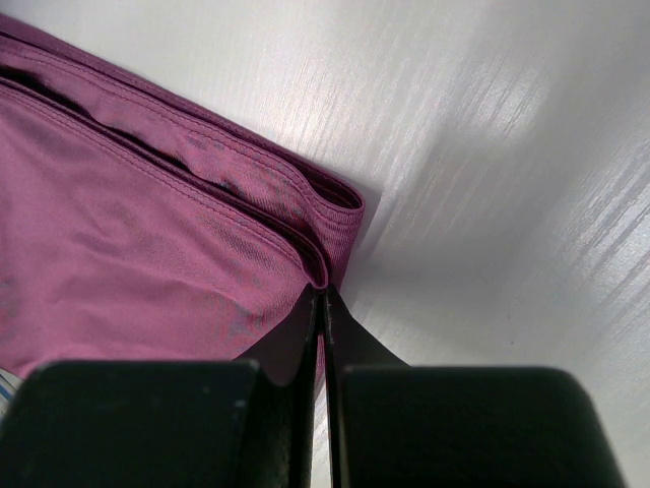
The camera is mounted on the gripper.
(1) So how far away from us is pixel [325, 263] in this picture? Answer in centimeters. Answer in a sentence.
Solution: Measured from the camera, pixel [325, 263] is 14.8 centimetres away.
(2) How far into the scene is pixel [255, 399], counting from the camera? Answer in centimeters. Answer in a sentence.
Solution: From the viewpoint of this photo, pixel [255, 399] is 3.7 centimetres away.
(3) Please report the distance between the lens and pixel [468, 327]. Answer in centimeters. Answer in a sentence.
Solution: The distance between the lens and pixel [468, 327] is 13.5 centimetres.
